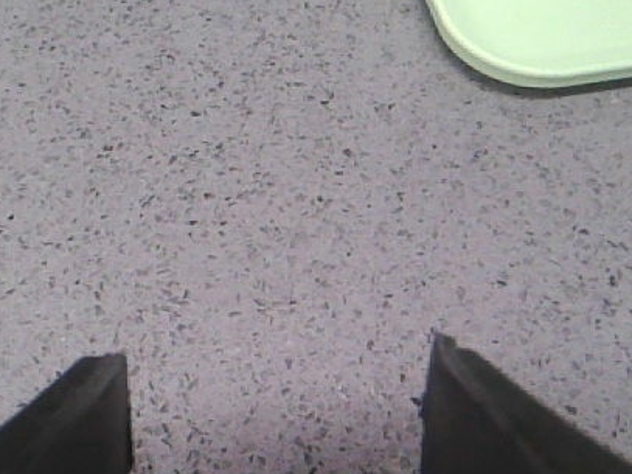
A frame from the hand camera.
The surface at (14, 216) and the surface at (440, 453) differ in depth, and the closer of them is the surface at (440, 453).
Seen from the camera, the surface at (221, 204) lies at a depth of 23.5 centimeters.
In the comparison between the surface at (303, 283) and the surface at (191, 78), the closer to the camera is the surface at (303, 283).
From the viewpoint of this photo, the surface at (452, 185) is 24.5 centimeters away.
